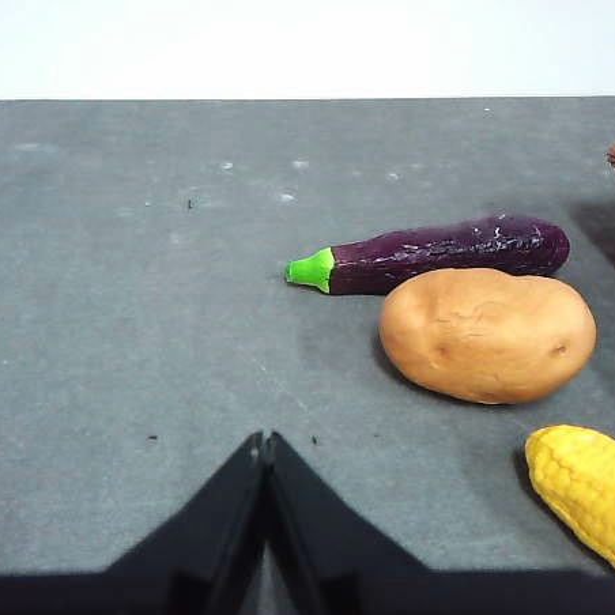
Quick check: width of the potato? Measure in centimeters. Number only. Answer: 5.9
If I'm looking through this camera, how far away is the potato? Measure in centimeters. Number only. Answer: 26.4
